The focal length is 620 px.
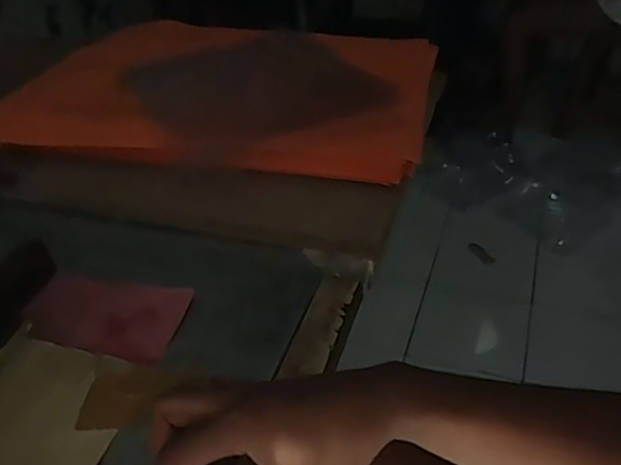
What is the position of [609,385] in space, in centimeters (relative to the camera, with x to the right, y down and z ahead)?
(84.9, 43.6, 176.4)

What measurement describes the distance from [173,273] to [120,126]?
271 millimetres

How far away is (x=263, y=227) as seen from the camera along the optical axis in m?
0.630

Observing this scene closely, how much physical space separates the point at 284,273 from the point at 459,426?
236 mm

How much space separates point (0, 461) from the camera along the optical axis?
16.99 inches

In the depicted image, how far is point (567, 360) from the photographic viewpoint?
1706 millimetres

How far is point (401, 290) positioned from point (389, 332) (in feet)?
0.430

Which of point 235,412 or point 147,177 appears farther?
point 147,177

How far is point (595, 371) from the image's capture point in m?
1.735

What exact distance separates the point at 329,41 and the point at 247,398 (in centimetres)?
67.3

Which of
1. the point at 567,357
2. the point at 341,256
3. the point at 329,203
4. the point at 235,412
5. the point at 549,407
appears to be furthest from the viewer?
the point at 567,357

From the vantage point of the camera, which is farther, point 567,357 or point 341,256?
point 567,357

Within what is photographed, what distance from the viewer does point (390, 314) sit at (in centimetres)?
168.8

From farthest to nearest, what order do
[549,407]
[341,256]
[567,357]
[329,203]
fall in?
[567,357] → [329,203] → [341,256] → [549,407]

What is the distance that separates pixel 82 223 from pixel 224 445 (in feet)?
1.194

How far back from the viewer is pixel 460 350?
5.405 feet

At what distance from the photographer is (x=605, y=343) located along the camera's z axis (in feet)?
5.695

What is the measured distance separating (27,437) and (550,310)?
1.608 m

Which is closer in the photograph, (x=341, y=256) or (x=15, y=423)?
(x=15, y=423)

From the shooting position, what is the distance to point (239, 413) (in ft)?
1.202

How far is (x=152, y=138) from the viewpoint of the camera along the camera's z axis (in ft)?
2.429

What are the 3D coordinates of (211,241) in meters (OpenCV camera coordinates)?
(-0.097, 0.009, 0.612)

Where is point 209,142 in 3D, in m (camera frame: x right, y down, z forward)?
(-0.118, -0.105, 0.732)
